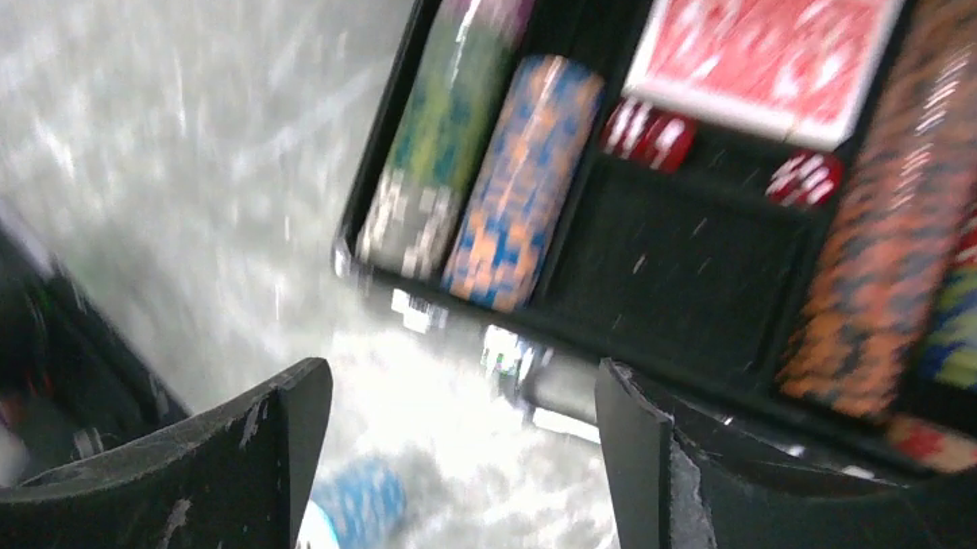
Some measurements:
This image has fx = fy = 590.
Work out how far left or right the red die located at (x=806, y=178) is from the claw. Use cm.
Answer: Right: 13.5 centimetres.
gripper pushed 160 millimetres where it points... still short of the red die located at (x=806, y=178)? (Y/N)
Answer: N.
